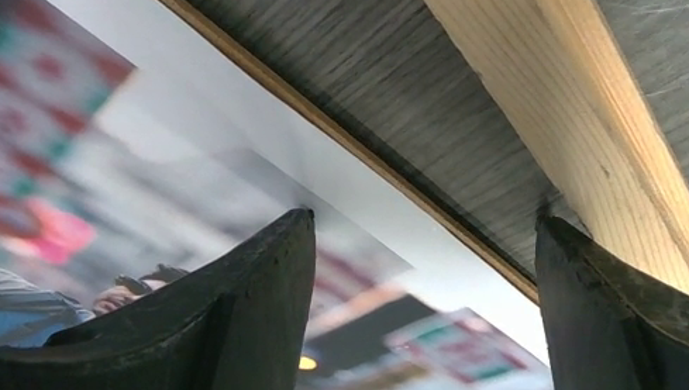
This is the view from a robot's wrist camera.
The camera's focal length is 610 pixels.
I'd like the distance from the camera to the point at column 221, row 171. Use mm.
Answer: Maybe 147 millimetres.
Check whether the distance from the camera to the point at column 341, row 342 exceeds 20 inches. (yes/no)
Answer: no
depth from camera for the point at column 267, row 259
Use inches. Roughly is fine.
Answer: 4 inches from the camera.
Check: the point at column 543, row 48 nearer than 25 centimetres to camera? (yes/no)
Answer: yes
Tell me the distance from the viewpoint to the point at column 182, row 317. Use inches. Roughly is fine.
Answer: That's 3 inches.
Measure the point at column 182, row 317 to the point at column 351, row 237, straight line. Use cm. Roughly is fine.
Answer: Around 8 centimetres, point to point.
